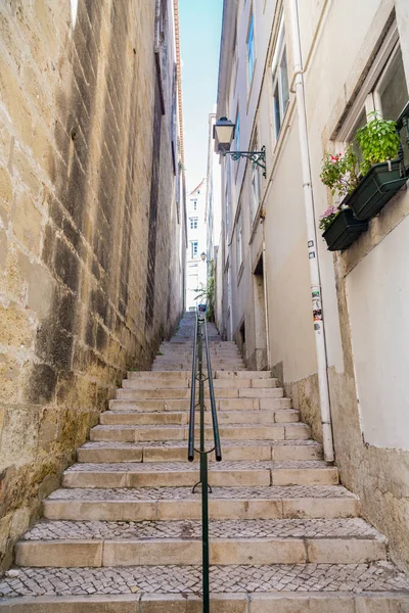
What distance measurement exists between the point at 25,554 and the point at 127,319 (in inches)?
143

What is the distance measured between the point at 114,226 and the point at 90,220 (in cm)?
102

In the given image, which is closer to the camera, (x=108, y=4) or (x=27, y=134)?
(x=27, y=134)

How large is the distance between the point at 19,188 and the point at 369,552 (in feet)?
9.69

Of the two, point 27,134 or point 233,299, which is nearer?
point 27,134

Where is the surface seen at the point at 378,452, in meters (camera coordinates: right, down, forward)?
(1.10, 0.92, 2.44)

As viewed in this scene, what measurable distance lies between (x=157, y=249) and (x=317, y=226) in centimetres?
617

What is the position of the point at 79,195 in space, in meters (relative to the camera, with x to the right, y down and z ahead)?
(-1.07, -0.94, 3.29)

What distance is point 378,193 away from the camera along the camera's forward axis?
2.14 m

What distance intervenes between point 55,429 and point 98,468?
555 mm

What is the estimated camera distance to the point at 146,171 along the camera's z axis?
7379 millimetres

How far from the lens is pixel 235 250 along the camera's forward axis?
1079 cm

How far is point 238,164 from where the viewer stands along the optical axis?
10070 mm

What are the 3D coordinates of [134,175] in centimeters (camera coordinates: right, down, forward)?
(-110, -206, 607)

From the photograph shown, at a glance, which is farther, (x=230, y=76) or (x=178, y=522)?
(x=230, y=76)

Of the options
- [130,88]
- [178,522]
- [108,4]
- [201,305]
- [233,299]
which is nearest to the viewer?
[178,522]

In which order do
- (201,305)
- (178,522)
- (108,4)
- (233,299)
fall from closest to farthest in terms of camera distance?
1. (178,522)
2. (108,4)
3. (233,299)
4. (201,305)

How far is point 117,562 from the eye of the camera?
7.48 ft

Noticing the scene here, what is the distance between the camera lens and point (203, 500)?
2.06 meters

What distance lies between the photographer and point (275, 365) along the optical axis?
547 cm

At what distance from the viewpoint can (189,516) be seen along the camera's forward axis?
2.65 meters

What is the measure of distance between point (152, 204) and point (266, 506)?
6842mm

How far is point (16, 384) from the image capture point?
7.39ft
